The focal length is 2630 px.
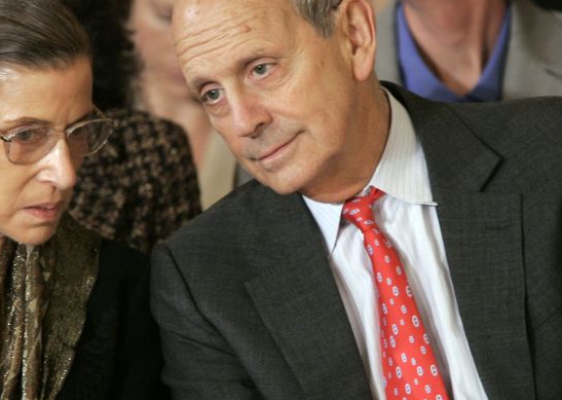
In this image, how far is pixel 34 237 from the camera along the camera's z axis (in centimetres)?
474

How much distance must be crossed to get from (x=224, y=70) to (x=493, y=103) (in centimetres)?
69

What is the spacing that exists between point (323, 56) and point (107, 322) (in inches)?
27.1

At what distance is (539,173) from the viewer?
4.79 metres

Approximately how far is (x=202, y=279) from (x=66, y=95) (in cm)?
44

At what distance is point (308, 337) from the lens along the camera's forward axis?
4.70 metres

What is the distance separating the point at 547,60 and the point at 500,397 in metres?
2.37

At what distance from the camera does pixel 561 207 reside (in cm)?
472

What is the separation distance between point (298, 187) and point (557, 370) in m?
0.57

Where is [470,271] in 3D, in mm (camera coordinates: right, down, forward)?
(339, 129, 4724)

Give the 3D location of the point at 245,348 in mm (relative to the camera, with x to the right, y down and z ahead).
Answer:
(-64, 265, 4717)

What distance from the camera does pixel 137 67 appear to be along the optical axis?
683 cm

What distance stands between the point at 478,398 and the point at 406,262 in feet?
0.97

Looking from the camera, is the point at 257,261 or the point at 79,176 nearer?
the point at 257,261

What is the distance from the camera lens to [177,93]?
8918 millimetres

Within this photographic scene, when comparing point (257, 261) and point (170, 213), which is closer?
point (257, 261)

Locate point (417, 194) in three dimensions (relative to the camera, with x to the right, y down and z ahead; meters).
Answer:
(0.25, -0.01, 4.89)

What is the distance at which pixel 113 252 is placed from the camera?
521 cm

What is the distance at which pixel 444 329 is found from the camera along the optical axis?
478 cm

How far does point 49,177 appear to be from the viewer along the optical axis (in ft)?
15.1

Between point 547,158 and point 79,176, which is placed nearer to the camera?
point 547,158
